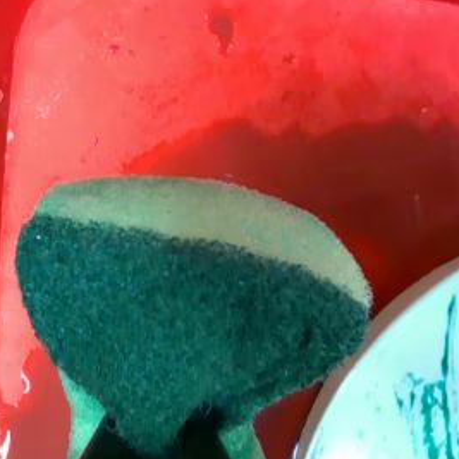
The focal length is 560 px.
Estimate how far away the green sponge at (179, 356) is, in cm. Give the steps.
Real span ≈ 4.4 cm
Edges: (57, 365), (359, 345)
Span in the image = √((359 − 57)² + (365 − 345)²) = 303 px
Depth = focal length × real span ÷ span in the image = 560 × 4.4 ÷ 303 = 8.1 cm
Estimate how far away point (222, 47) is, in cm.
16.1
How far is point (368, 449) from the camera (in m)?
0.19
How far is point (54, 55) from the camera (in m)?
0.15
